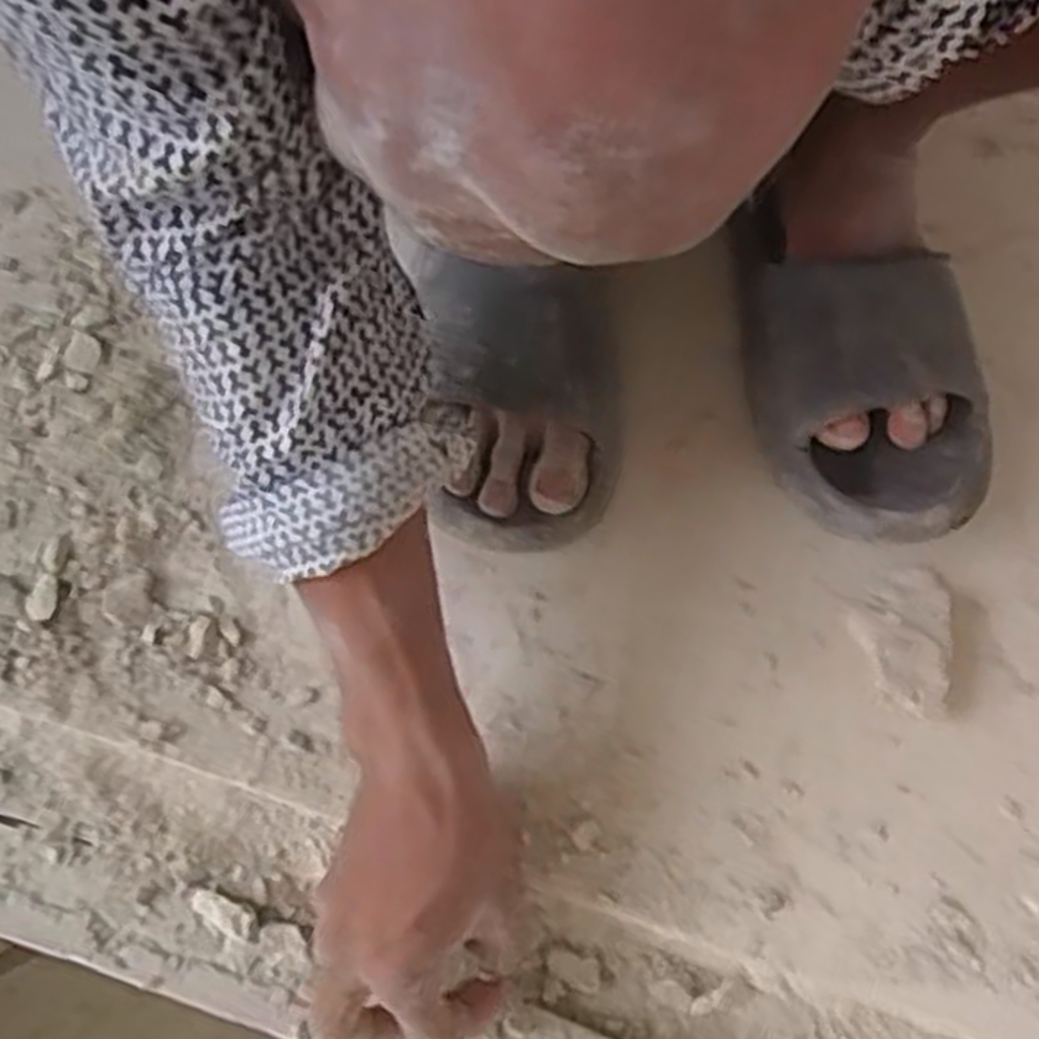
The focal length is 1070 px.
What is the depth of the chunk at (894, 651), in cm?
53.6
